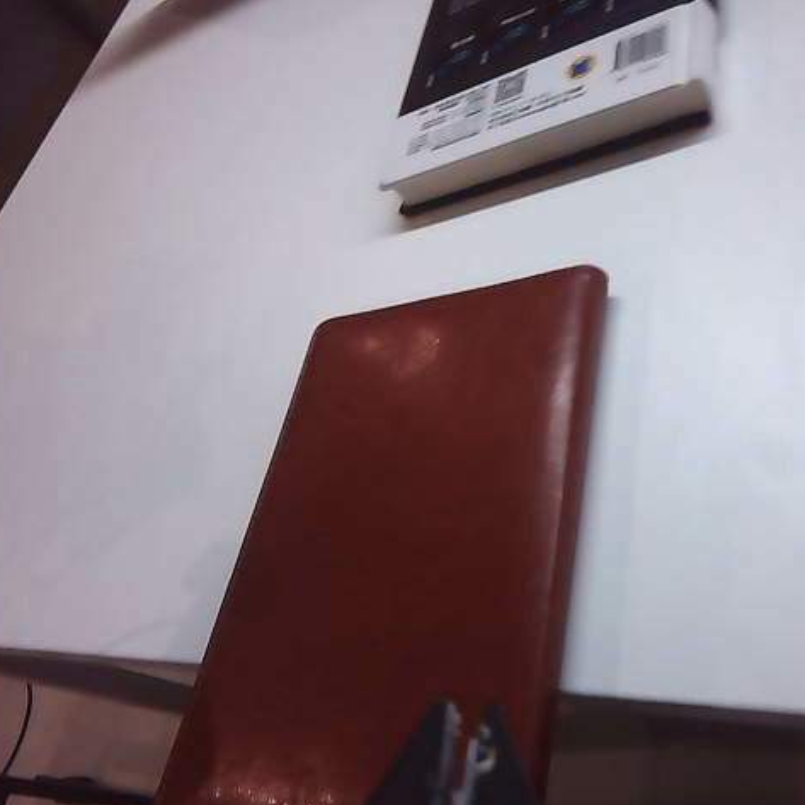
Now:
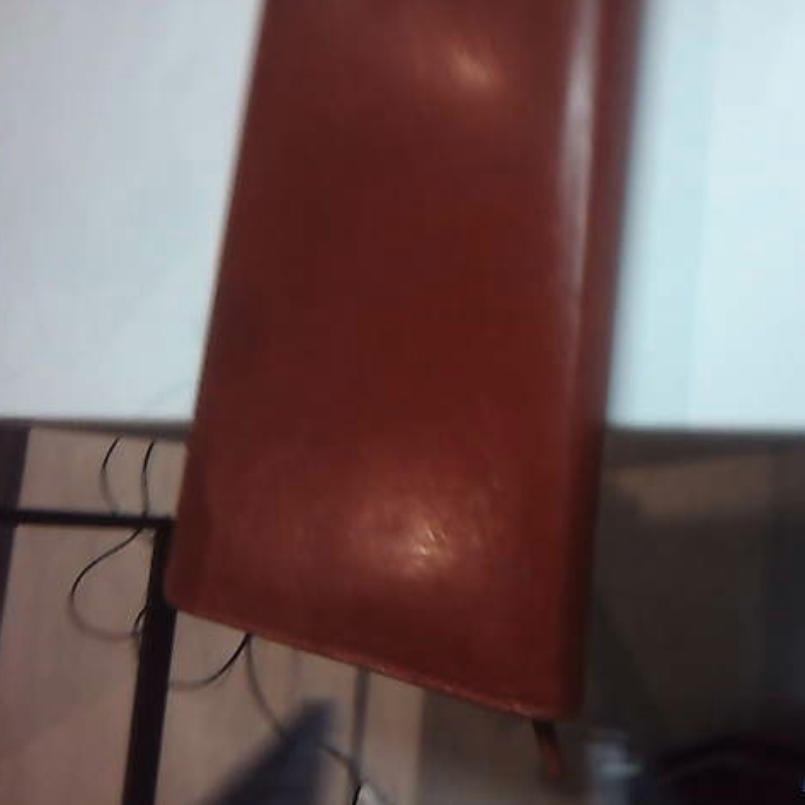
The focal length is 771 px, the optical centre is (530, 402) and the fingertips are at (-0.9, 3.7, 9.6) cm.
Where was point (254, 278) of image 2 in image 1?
[278, 544]
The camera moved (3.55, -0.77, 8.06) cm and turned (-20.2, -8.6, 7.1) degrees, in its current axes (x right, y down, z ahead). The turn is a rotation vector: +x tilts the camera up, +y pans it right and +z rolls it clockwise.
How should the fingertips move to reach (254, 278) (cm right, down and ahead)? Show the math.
Match in image 1: (278, 544)
Lens distortion: small
Corrected for the turn = (278, 544) rotated by (20.2, 8.6, -7.1) degrees = (405, 291)
Shift in x = 405 − 254 = 151 px
Pixels from centre = 405 − 530 = -125 px
Depth = (focal length × move right − pixels from centre × move ahead) ÷ shift = (771 × 3.55 − (-125) × 8.06) ÷ 151 = (2737.05 − (-1007.5)) ÷ 151 = 3744.55 ÷ 151 = 24.8 cm
Right of the camera = (x − centre x) × depth ÷ focal length = (254 − 530) × 24.8 ÷ 771 = -8.9 cm
Down from the camera = (y − centre y) × depth ÷ focal length = (278 − 402) × 24.8 ÷ 771 = -4.0 cm
Offset = (right, down, depth) − fingertips = (-8.9, -4.0, 24.8) − (-0.9, 3.7, 9.6) = (-8.0, -7.7, 15.2) cm
Would the fingertips close on that exact spot? no
